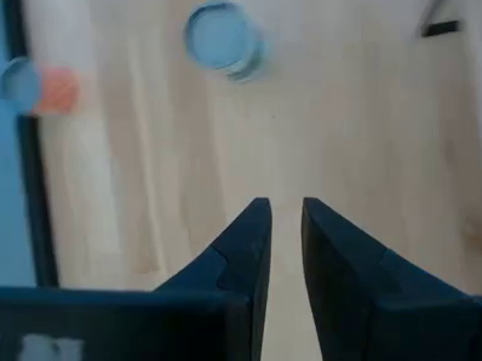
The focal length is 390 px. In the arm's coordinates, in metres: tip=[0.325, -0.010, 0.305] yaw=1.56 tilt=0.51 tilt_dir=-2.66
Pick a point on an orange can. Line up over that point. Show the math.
Orange can: pixel (39, 87)
Going straight down, the gripper lands at: (337, 192)
Offset right in the picture ≈ -0.328 m
Offset up in the picture ≈ 0.121 m
Picture right, in the arm's axes = (cos(yaw), sin(yaw)) = (cos(1.56), sin(1.56)) = (0.011, 1.000)
Picture up, in the arm's axes = (-sin(yaw), cos(yaw)) = (-1.000, 0.011)
Move = offset right × picture right + offset up × picture up = -0.328 × (0.011, 1.000) + 0.121 × (-1.000, 0.011) = (-0.125, -0.327) m
New position = tip + move = (0.325, -0.010) + (-0.125, -0.327) = (0.200, -0.337) m
Distance to move = √((-0.125)² + (-0.327)²) = 0.350 m
Lined up before the move (within 0.02 m)? 0.350 ≥ 0.02, so no
